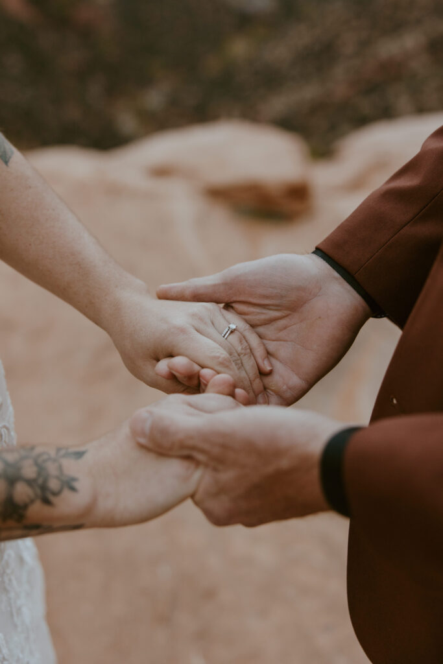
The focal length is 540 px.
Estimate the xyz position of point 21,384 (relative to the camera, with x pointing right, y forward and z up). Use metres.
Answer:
(-0.93, 2.50, -0.24)

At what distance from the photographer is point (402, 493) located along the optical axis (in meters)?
0.70

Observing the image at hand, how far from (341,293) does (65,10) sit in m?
4.36

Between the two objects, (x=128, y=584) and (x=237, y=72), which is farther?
(x=237, y=72)

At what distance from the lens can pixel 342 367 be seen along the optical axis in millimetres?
2900

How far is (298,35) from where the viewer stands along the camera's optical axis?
4625mm

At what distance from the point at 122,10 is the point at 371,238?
15.2 feet

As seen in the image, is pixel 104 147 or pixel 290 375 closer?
pixel 290 375

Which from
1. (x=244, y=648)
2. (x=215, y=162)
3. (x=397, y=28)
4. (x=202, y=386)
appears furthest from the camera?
(x=397, y=28)

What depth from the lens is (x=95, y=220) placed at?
117 inches

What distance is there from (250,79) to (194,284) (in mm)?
3972

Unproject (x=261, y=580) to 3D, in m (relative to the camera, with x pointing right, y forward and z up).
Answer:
(0.14, 1.96, -0.90)

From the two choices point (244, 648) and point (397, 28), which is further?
point (397, 28)

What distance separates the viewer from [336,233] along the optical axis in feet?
4.08

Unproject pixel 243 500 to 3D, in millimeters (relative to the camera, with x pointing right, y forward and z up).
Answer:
(36, 878, -274)

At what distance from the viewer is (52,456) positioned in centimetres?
87

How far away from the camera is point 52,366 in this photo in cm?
259

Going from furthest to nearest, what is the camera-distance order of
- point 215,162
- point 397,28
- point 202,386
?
point 397,28
point 215,162
point 202,386

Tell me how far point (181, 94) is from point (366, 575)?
4.63 m

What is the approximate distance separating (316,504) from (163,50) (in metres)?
5.00

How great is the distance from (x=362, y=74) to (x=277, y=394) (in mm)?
3854

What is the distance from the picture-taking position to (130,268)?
9.56 feet

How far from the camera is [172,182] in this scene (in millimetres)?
3287
